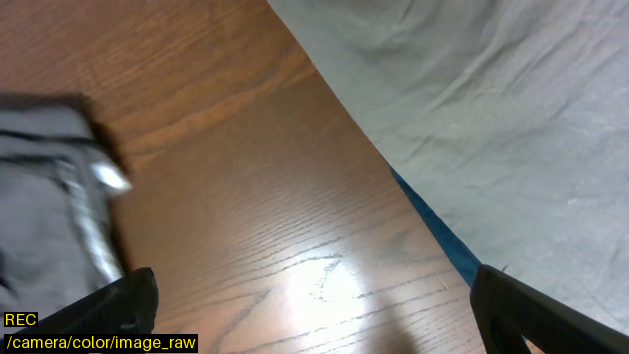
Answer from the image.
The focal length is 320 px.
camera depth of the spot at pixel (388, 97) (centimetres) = 30.0
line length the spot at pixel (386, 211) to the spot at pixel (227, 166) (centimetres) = 16.9
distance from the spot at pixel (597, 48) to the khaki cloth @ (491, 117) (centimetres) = 10.4
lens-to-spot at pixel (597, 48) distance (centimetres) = 28.0
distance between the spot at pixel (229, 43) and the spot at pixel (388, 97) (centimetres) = 16.2
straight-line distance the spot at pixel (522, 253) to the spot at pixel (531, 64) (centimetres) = 18.1
